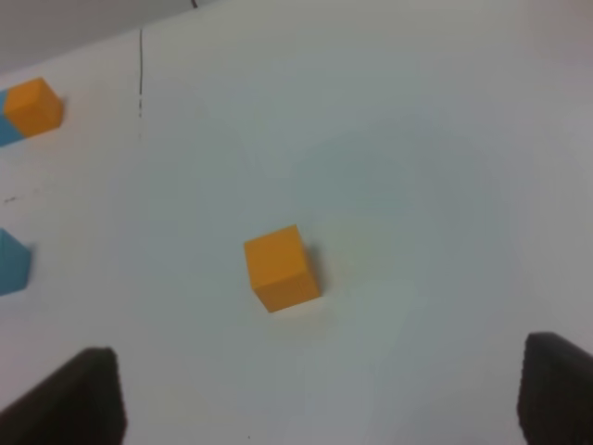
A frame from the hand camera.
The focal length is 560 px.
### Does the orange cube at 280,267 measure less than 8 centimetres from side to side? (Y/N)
Y

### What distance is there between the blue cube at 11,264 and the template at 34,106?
Roughly 18.9 centimetres

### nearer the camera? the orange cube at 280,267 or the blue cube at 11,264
The orange cube

